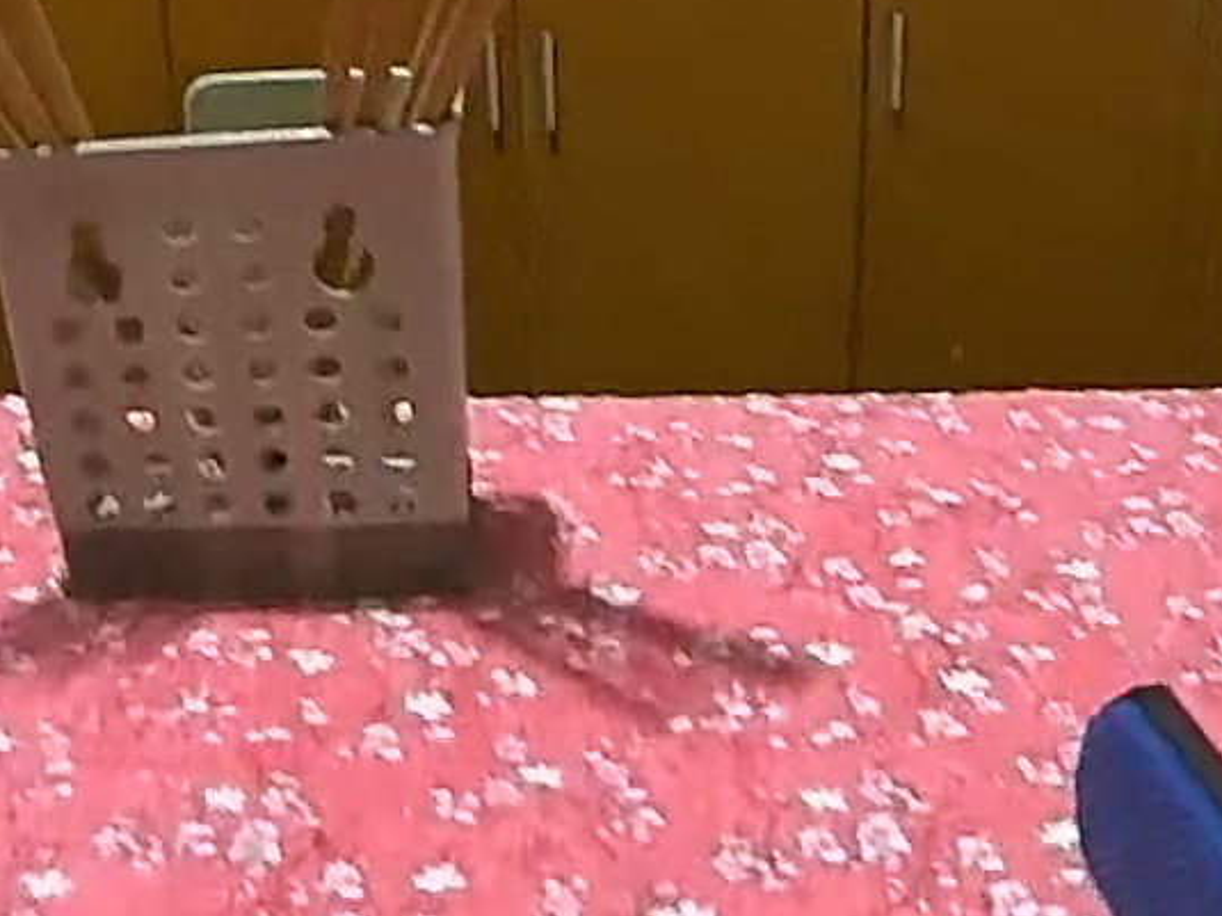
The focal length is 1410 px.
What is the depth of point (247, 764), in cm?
34.1
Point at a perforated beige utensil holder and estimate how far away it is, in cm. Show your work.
Location: (236, 311)
Endpoints: (18, 377), (463, 358)
Span in pixels = √((463 - 18)² + (377 - 358)²) = 445 px
Actual span ≈ 13.0 cm
Distance = focal length · actual span / span in pixels = 1410 · 13.0 / 445 = 41.2 cm
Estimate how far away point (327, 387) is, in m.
0.391
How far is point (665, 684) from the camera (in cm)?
37.2
